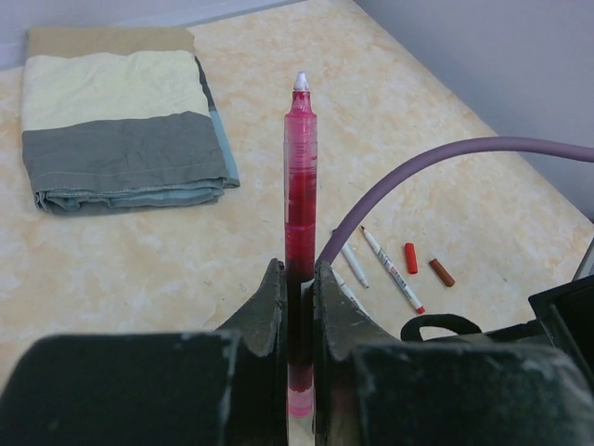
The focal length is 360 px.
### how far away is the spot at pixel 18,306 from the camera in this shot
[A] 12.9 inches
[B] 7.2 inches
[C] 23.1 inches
[A] 12.9 inches

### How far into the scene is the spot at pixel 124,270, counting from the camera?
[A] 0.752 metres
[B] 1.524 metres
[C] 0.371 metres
[C] 0.371 metres

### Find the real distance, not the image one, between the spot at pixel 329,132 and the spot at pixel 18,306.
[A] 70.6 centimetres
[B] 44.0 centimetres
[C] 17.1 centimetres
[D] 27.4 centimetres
[B] 44.0 centimetres

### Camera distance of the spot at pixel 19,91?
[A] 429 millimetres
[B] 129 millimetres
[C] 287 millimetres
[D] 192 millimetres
[A] 429 millimetres

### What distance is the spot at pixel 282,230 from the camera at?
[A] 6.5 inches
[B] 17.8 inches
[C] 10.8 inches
[B] 17.8 inches

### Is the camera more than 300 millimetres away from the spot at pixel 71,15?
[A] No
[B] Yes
[B] Yes

